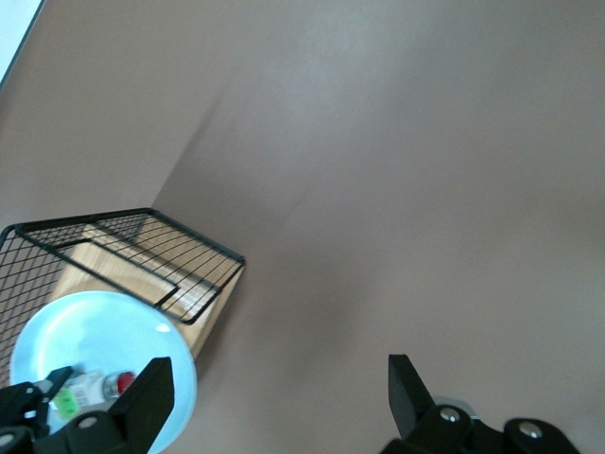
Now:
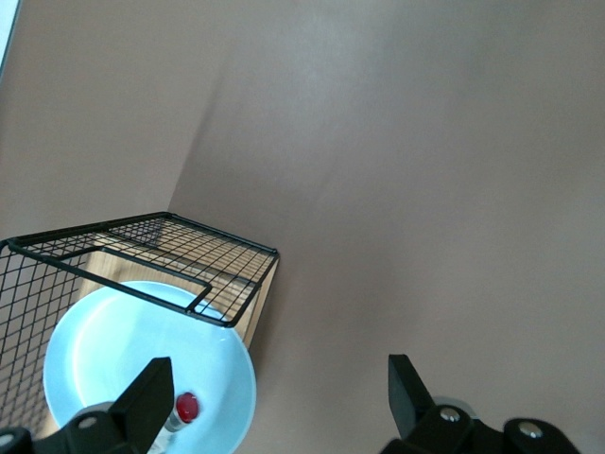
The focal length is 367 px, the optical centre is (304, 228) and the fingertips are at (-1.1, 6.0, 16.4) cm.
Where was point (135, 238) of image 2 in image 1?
[119, 233]
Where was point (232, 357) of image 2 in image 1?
[180, 357]
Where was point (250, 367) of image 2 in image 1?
[192, 367]
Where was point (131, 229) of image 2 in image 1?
[117, 223]
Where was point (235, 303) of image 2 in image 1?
[197, 304]
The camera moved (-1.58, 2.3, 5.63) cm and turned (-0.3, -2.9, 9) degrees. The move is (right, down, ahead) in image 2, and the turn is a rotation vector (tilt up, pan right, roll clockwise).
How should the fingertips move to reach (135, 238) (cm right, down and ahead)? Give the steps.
Match in image 1: (119, 233)
Lens distortion: small
With the camera's turn undone = (119, 233) rotated by (0.3, 2.9, -9) degrees = (145, 258)
Disparity in y = 258 - 238 = 20 px
Pixels from centre = 258 - 228 = 30 px
Depth = (focal length × move down - pixels from centre × move ahead) / disparity = (367 × 2.3 - 30 × 5.63) / 20 = (844.1 - 168.9) / 20 = 675.2 / 20 = 33.8 cm
Right of the camera ≈ -15.7 cm
Down from the camera ≈ 1.0 cm
From the fingertips = (right, down, depth) - fingertips = (-15.7, 1.0, 33.8) - (-1.1, 6.0, 16.4) = (-14.6, -5.0, 17.4) cm
Between the fingers? no
